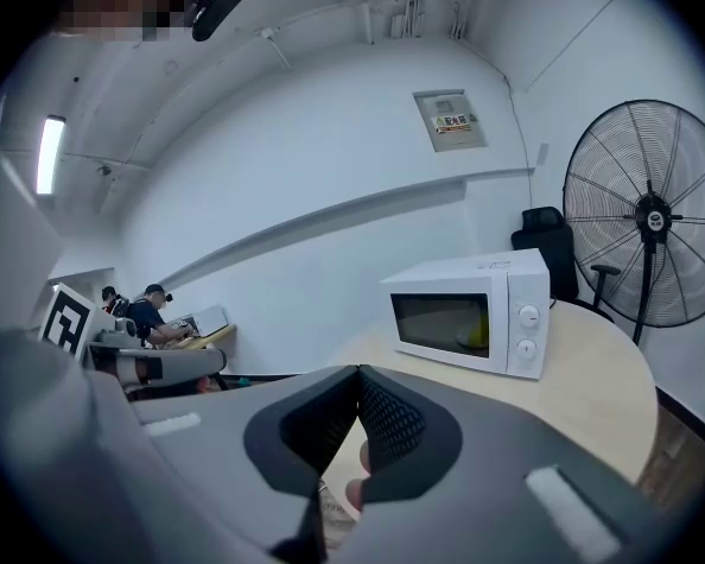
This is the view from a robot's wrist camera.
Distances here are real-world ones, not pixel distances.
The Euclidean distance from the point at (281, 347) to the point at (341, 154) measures six feet.
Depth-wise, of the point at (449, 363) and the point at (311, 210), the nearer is the point at (449, 363).
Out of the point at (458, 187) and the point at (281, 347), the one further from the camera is the point at (281, 347).
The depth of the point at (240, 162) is four feet.
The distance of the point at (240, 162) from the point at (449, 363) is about six feet.
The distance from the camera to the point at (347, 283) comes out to five feet.
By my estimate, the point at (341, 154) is four feet from the camera.
